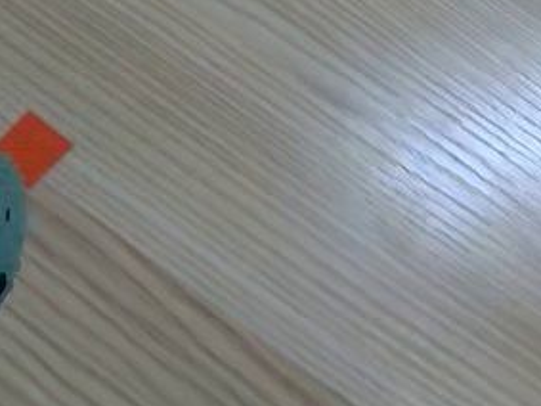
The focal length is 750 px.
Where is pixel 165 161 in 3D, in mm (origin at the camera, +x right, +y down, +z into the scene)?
(-34, -14, 257)

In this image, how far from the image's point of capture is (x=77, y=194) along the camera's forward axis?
0.254 m

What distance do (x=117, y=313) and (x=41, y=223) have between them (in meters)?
0.038

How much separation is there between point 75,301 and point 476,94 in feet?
0.504

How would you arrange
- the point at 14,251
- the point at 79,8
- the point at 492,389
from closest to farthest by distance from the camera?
the point at 14,251 < the point at 492,389 < the point at 79,8

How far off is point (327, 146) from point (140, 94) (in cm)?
6.6

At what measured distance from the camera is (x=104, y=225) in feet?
0.827

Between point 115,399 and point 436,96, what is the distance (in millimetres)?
147

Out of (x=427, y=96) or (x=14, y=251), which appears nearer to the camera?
(x=14, y=251)

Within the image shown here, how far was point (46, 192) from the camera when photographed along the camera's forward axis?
25.4 cm

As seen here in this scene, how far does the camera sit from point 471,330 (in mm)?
249

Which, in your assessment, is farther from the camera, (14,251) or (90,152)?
(90,152)

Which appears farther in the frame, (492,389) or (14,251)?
(492,389)

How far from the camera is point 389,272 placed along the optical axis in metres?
0.252

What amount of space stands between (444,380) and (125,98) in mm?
142

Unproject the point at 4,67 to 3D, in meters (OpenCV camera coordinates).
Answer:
(-0.088, -0.045, 0.261)

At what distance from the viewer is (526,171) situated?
0.853 ft

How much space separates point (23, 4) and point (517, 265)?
0.630 ft

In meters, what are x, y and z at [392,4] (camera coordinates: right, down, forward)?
(0.045, -0.073, 0.270)

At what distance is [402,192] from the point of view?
0.257 meters

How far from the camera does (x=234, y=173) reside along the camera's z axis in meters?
0.257

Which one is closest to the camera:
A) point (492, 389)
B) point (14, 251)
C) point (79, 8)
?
point (14, 251)

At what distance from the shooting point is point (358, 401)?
244mm
